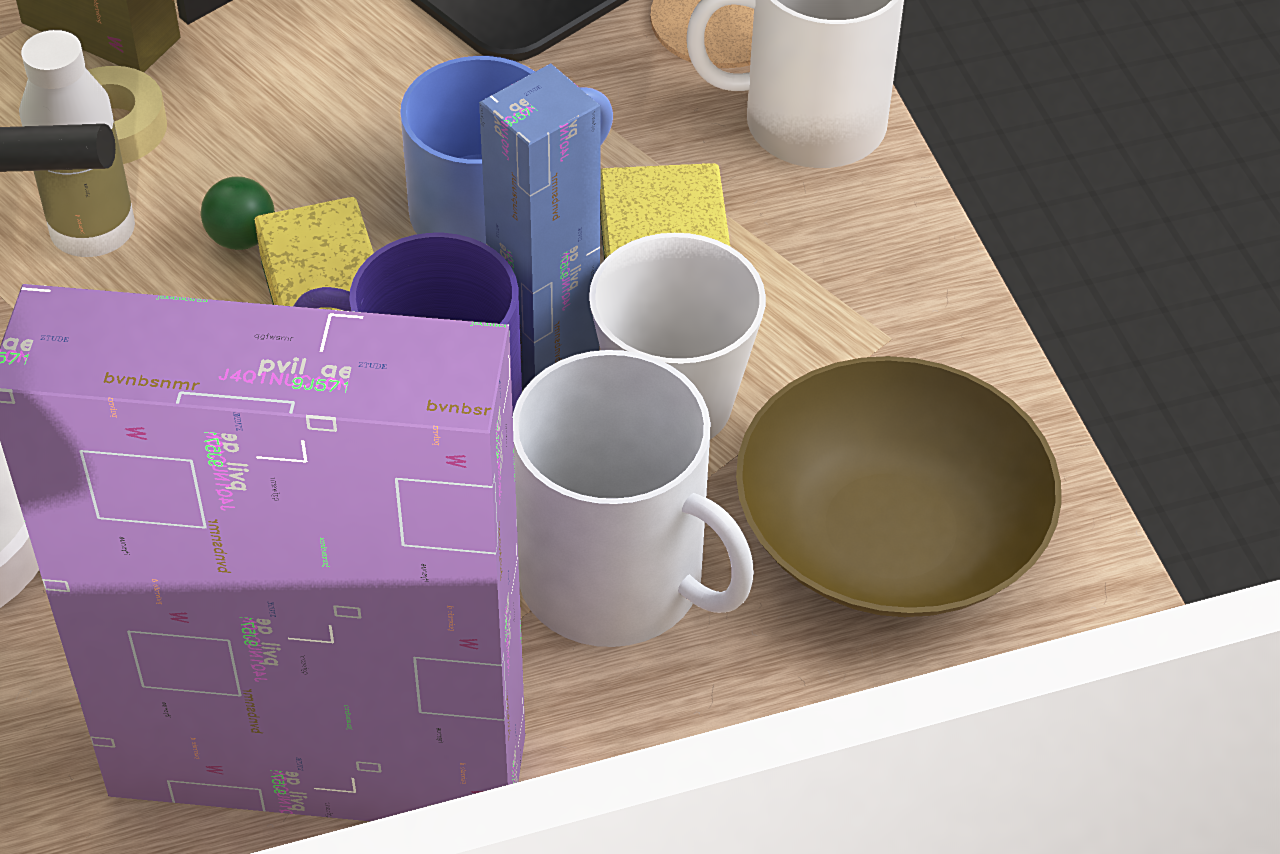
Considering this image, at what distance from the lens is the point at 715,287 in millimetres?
1219

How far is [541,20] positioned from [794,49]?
0.19 metres

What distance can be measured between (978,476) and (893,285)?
14.4 centimetres

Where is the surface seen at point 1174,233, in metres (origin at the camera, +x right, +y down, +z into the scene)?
(0.559, -0.202, 2.496)

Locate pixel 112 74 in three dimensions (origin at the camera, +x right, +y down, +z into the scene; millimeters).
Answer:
(-302, -202, 1368)

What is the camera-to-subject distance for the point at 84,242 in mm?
1295

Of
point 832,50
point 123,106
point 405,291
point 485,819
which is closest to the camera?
point 485,819

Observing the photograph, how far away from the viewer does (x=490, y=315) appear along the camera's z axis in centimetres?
121.1

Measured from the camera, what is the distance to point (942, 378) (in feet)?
3.97

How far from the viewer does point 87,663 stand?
1005 millimetres

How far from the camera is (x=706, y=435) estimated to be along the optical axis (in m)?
1.08

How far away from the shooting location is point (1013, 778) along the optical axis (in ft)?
2.87

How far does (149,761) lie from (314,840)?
11.54 inches

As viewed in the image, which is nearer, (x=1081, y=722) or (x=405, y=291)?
(x=1081, y=722)

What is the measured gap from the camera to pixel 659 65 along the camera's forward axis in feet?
4.62

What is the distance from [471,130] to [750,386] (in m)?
0.23

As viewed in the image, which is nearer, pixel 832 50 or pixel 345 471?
pixel 345 471
